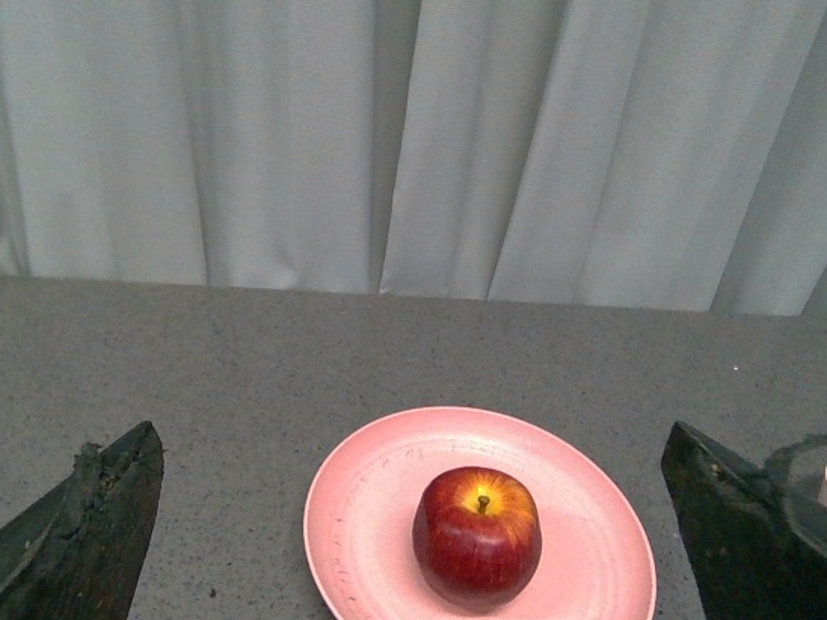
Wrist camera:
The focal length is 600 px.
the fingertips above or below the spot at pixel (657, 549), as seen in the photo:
Above.
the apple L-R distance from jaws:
6.1 centimetres right.
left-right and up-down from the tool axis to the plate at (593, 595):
14.6 centimetres right, 27.2 centimetres down.
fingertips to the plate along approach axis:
16.9 centimetres.
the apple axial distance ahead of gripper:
15.6 centimetres.
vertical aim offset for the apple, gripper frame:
20.0 centimetres down.
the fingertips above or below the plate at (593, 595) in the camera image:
Above.
